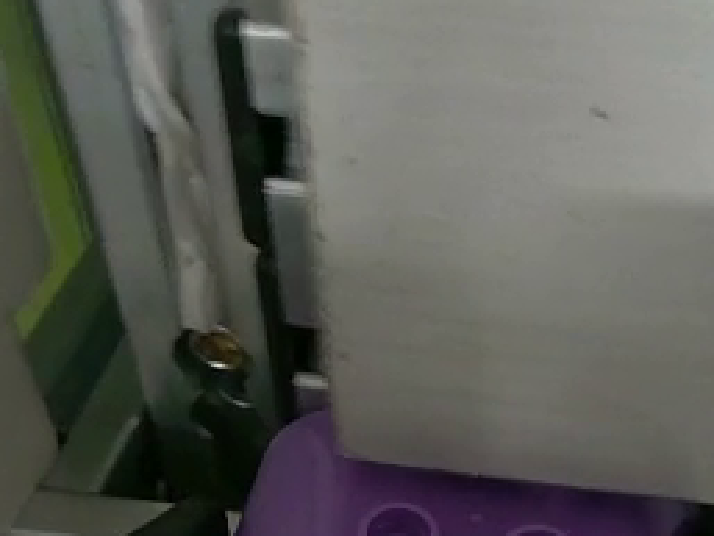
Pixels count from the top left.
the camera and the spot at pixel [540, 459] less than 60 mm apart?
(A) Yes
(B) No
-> B
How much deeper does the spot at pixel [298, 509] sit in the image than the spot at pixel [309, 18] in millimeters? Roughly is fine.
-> 32 mm
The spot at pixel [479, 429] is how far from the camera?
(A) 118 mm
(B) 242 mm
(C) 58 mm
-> A
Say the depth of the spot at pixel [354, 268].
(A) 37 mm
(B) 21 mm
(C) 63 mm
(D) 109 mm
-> D
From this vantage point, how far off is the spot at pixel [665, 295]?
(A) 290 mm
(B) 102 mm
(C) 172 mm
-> B
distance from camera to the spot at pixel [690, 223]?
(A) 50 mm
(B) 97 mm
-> B
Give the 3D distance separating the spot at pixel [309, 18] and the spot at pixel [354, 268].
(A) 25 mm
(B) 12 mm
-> A
